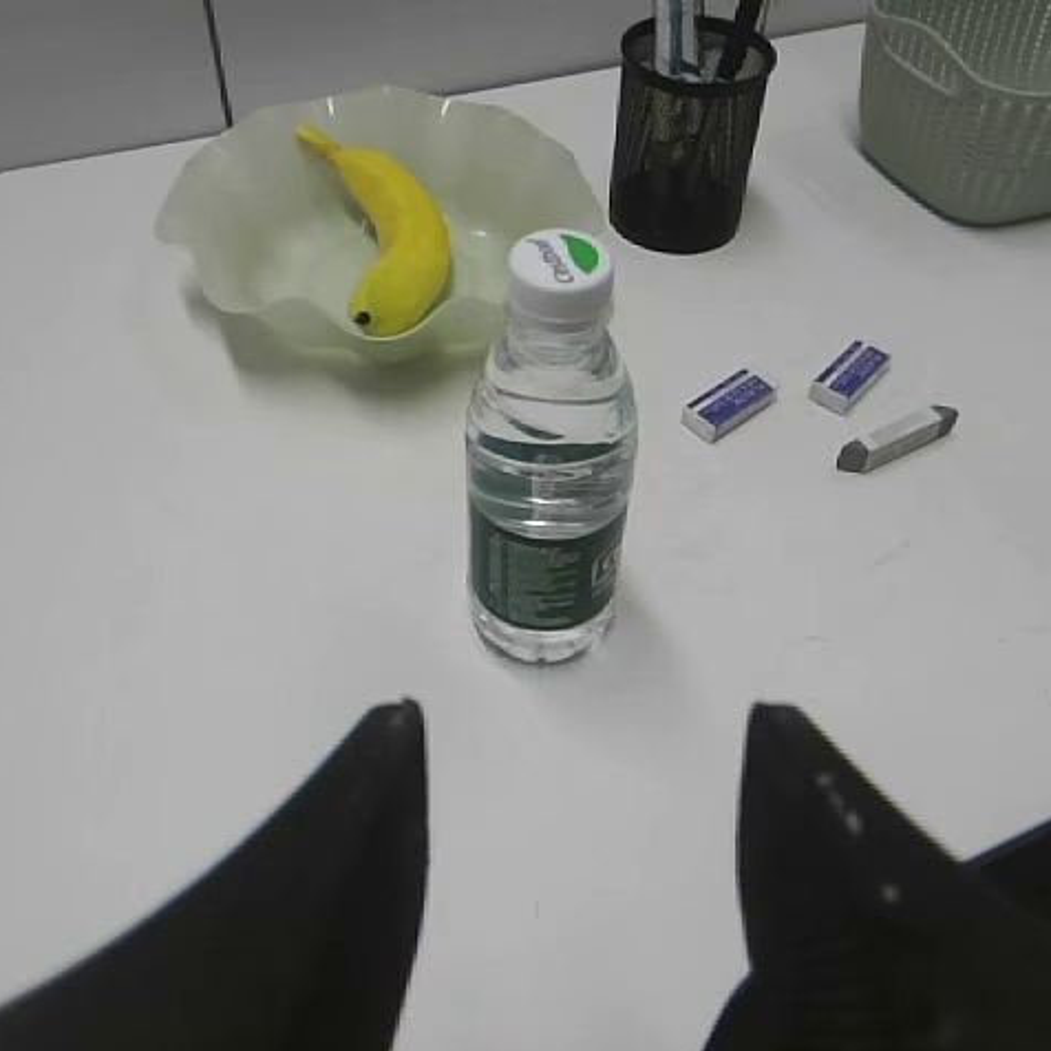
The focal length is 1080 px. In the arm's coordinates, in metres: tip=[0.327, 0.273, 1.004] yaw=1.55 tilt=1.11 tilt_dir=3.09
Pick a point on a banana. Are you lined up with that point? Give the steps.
Banana: pixel (407, 281)
Spot straight below the gripper: below the picture
Gap right in the picture ≈ -0.063 m
Gap up in the picture ≈ 0.361 m
Picture right, in the arm's axes = (cos(yaw), sin(yaw)) = (cos(1.55), sin(1.55)) = (0.021, 1.000)
Picture up, in the arm's axes = (-sin(yaw), cos(yaw)) = (-1.000, 0.021)
Move = gap right * picture right + gap up * picture up = -0.063 * (0.021, 1.000) + 0.361 * (-1.000, 0.021) = (-0.362, -0.055) m
Goal = tip + move = (0.327, 0.273) + (-0.362, -0.055) = (-0.035, 0.218) m
Distance to move = sqrt((-0.362)^2 + (-0.055)^2) = 0.366 m
Lined up (within 0.02 m)? 0.366 >= 0.02, so no
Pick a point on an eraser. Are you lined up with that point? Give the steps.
Eraser: pixel (729, 402)
Spot straight below the gripper: below the picture
Gap right in the picture ≈ 0.092 m
Gap up in the picture ≈ 0.323 m
Picture right, in the arm's axes = (cos(yaw), sin(yaw)) = (cos(1.55), sin(1.55)) = (0.021, 1.000)
Picture up, in the arm's axes = (-sin(yaw), cos(yaw)) = (-1.000, 0.021)
Move = gap right * picture right + gap up * picture up = 0.092 * (0.021, 1.000) + 0.323 * (-1.000, 0.021) = (-0.321, 0.099) m
Goal = tip + move = (0.327, 0.273) + (-0.321, 0.099) = (0.006, 0.372) m
Distance to move = sqrt((-0.321)^2 + 0.099^2) = 0.336 m
Lined up (within 0.02 m)? 0.336 >= 0.02, so no
